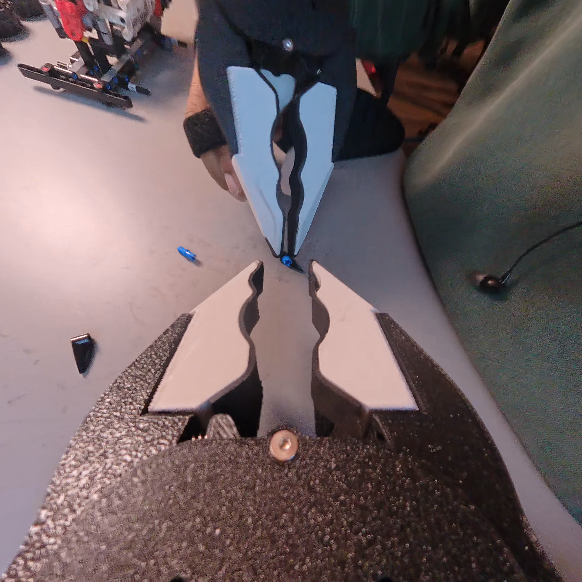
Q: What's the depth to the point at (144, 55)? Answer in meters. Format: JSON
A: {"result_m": 0.309}
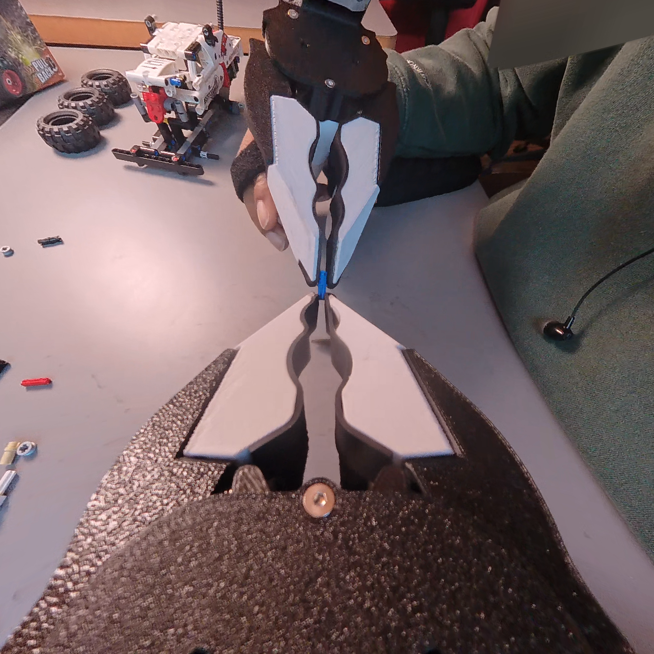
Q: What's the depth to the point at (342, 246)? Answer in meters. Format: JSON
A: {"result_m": 0.147}
